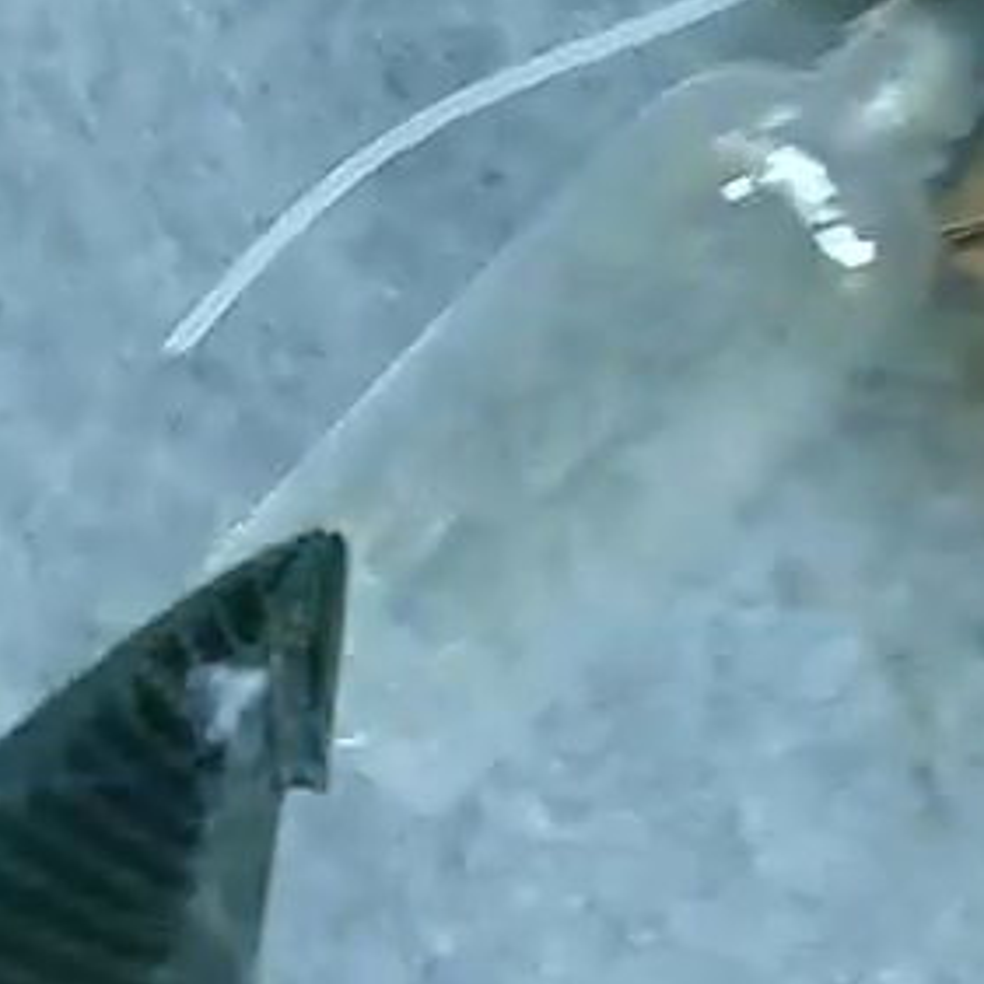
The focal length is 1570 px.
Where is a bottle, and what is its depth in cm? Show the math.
Position in the image: (541, 474)
Endpoints: (505, 253), (754, 489)
Span in pixels = √((754 - 505)² + (489 - 253)²) = 343 px
Real span ≈ 4.6 cm
Distance = focal length · real span / span in pixels = 1570 · 4.6 / 343 = 21.1 cm
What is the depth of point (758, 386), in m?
0.21
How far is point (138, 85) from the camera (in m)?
0.22
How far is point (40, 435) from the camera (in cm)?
21.6
